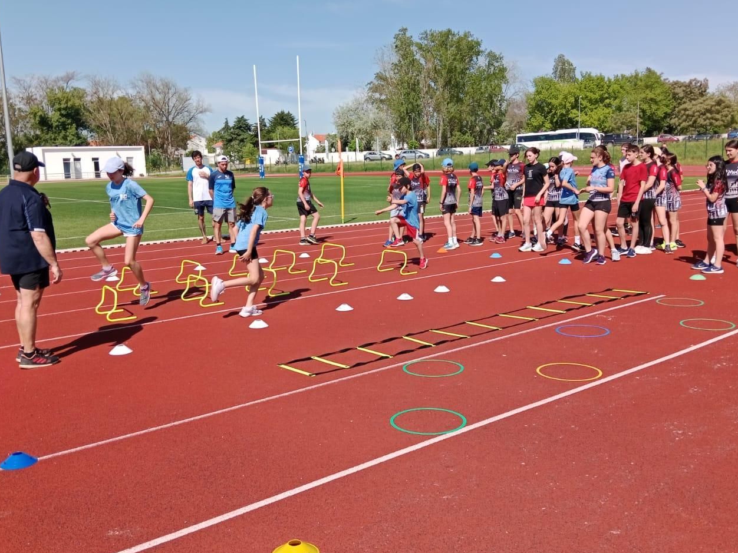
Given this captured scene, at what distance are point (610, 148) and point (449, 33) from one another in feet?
84.5

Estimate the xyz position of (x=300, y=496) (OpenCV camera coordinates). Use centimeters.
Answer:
(-41, 131, 416)

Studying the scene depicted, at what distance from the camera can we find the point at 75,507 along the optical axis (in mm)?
4087

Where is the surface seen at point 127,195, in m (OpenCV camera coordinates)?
(-3.19, -1.06, 9.31)

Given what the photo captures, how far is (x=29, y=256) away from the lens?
22.0 ft

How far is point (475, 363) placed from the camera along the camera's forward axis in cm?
675

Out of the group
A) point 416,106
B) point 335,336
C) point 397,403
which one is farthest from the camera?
point 416,106

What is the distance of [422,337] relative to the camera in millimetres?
7778

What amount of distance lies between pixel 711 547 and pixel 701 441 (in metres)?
1.43

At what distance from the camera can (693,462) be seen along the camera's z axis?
4474 millimetres

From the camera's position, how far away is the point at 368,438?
4.99 metres

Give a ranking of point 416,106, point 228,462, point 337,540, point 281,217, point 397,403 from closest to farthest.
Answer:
point 337,540 < point 228,462 < point 397,403 < point 281,217 < point 416,106

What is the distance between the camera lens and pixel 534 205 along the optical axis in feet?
45.6

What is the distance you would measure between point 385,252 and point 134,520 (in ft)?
35.7

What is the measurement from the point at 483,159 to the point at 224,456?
60.0 meters

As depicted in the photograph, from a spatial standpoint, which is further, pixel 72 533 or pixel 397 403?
pixel 397 403

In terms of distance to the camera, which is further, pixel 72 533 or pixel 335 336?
pixel 335 336

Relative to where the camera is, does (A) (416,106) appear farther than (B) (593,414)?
Yes

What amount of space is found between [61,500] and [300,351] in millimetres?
3380

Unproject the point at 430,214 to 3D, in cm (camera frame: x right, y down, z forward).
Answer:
(198, -200, 2284)

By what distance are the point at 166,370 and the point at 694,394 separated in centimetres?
474

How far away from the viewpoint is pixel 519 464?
450 cm

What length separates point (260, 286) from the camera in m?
10.8
